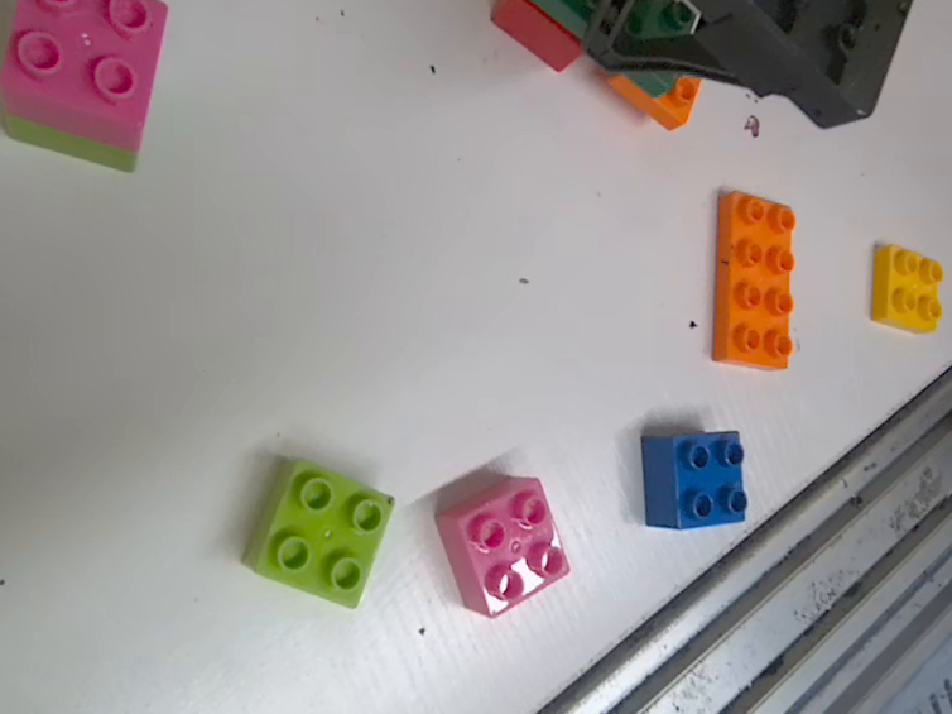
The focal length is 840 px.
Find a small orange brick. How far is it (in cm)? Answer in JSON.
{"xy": [758, 228], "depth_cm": 33.5}
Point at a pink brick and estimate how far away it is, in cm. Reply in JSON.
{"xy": [505, 549], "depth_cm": 26.4}
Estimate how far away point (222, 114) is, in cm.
25.2
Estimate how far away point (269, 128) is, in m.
0.257
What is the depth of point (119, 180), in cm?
23.7
